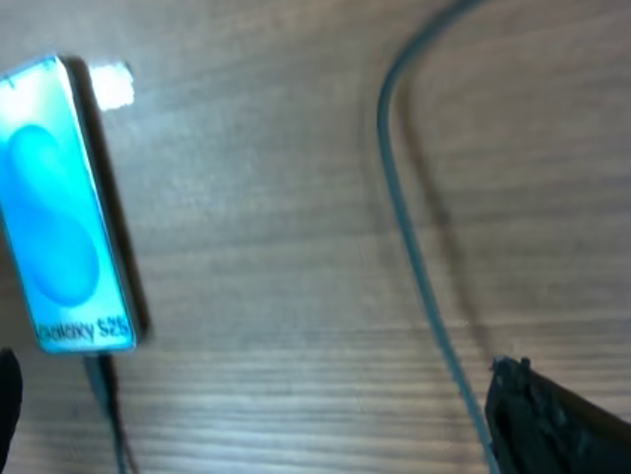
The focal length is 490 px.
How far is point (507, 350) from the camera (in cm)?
17.9
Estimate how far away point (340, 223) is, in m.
0.195
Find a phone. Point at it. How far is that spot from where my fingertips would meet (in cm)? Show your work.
Where the fingertips would meet: pixel (254, 381), depth ≈ 9.5 cm
Phone: pixel (45, 159), depth ≈ 23.7 cm
Forward = object depth - fingertip depth = 23.7 - 9.5 = 14.2 cm
Right of the fingertips ≈ -10.3 cm
Down from the fingertips ≈ -5.6 cm
Total distance = √(forward² + right² + down²) = √(14.2² + (-10.3)² + (-5.6)²) = 18.4 cm
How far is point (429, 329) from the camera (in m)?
0.189
